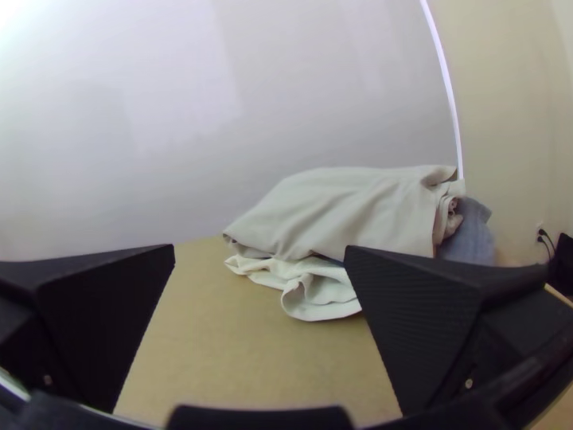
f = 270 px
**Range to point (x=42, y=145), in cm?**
57.3 cm or so.

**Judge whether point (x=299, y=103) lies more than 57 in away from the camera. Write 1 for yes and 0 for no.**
0

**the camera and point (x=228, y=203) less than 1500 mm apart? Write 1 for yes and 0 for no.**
1

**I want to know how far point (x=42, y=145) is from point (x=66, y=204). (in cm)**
That's roughly 20.8 cm.

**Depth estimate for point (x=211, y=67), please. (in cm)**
Its depth is about 56.3 cm.

